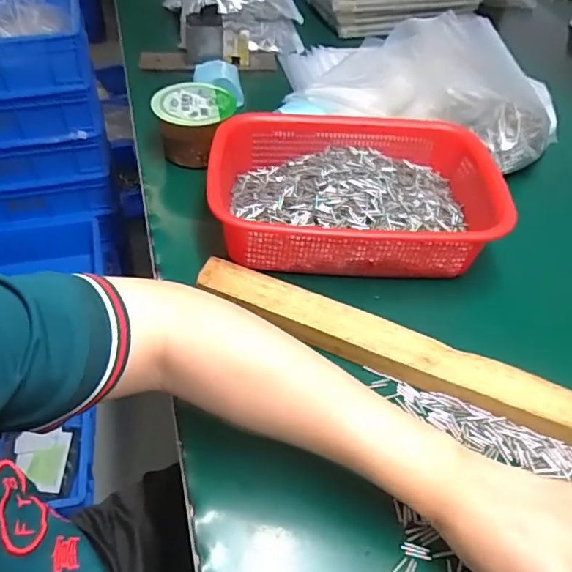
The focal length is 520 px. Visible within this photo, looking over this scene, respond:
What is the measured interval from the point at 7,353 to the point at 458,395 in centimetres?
33.7

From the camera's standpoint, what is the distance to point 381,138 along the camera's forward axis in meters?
0.632

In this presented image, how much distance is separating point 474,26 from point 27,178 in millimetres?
966

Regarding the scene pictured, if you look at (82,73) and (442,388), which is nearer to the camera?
(442,388)

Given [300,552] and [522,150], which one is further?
[522,150]

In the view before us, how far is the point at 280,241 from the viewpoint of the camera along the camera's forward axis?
49.4 cm

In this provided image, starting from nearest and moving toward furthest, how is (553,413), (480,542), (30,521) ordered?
(30,521)
(480,542)
(553,413)

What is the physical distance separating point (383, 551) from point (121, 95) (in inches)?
84.25

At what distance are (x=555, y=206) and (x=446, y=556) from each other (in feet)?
1.519

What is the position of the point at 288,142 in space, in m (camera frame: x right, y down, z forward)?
(0.001, -0.164, 0.622)

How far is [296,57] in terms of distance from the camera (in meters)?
0.900

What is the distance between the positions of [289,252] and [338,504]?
0.235 m

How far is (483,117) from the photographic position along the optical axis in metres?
0.668

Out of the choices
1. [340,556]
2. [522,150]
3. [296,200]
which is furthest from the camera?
[522,150]

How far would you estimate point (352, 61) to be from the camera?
2.807 feet

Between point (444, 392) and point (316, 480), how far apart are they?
0.132m

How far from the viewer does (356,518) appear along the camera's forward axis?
363 millimetres

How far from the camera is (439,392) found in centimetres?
43.7

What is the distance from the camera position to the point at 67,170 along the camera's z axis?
1164mm

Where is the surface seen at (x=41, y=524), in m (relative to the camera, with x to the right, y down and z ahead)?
(-0.120, 0.117, 0.240)

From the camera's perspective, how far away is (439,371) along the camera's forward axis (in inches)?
17.15

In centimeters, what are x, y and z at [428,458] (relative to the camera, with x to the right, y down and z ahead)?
(8.4, 10.3, 31.3)
